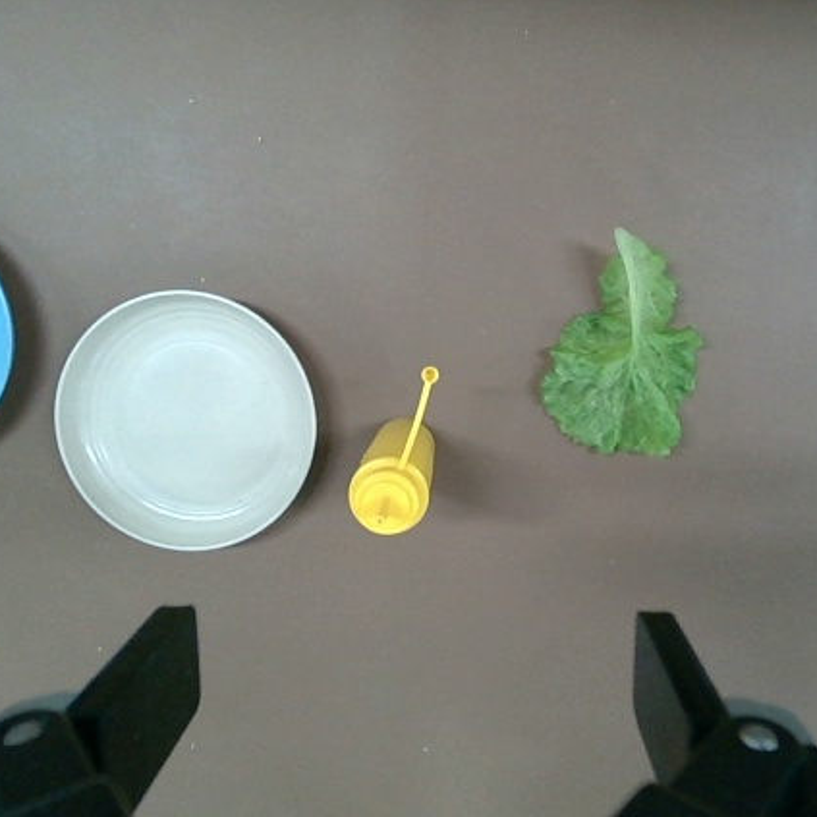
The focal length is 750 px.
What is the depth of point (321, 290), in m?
0.573
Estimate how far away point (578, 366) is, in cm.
56.1
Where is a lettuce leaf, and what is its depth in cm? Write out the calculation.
Pixel: (615, 387)
Endpoints: (587, 445), (675, 284)
Size in the image = √((675 − 587)² + (445 − 284)²) = 183 px
Actual size ≈ 13.8 cm
Distance from the camera = focal length × actual size / size in the image = 750 × 13.8 / 183 = 56.6 cm
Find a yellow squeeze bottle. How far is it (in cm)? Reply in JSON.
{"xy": [387, 493], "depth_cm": 43.3}
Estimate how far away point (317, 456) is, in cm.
58.7
